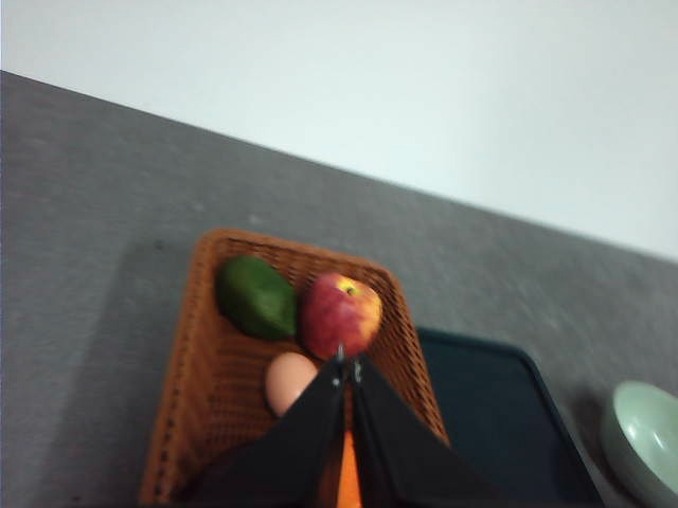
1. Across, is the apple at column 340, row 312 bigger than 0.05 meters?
yes
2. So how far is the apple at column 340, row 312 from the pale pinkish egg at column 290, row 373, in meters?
0.064 meters
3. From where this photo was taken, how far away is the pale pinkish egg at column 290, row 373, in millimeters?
359 millimeters
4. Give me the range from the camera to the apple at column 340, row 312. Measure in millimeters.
391 millimeters
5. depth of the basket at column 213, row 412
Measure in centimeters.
35.2 centimeters
